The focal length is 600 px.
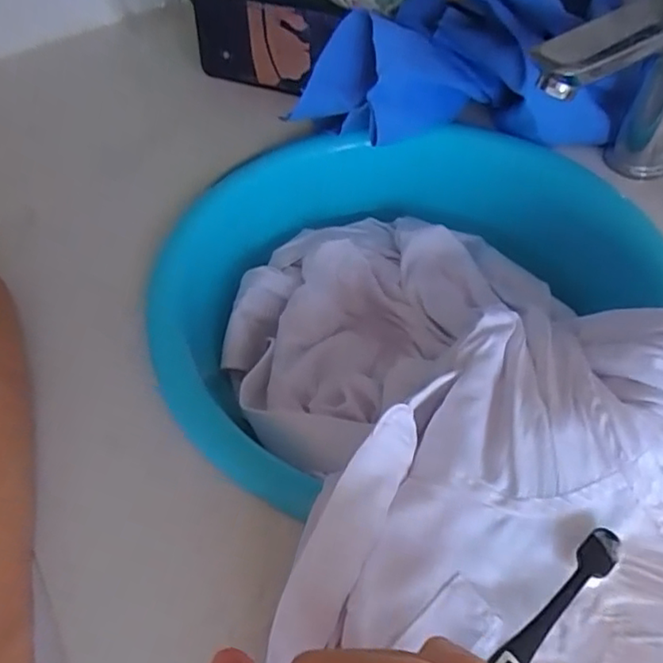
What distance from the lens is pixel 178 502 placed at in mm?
314

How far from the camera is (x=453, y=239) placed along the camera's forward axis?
1.529 ft

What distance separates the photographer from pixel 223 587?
11.47 inches

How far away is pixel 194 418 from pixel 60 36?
52.5cm

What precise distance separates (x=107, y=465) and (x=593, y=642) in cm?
25.1

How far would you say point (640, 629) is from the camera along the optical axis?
26.8 cm

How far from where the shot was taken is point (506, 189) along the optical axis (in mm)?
481

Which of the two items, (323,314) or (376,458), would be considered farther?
(323,314)

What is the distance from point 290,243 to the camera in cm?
48.0

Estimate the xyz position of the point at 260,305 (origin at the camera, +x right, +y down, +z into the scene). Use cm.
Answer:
(-5.2, -1.9, 44.1)

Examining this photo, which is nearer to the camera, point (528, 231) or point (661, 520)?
point (661, 520)

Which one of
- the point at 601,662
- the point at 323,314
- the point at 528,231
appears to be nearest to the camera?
the point at 601,662

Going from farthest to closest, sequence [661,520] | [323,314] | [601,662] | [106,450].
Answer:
[323,314]
[106,450]
[661,520]
[601,662]

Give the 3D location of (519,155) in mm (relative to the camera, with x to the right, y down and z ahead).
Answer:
(148, -139, 470)

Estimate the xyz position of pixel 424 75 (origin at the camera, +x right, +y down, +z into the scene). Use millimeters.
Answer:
(70, -191, 445)

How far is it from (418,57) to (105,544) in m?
0.38

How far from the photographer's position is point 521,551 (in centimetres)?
28.6

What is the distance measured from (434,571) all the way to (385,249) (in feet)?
0.87

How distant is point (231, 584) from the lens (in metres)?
0.29

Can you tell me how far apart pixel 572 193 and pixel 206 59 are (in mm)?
355

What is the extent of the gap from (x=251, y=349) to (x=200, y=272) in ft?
0.22

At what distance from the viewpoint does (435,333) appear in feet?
1.38

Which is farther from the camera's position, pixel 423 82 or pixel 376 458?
pixel 423 82
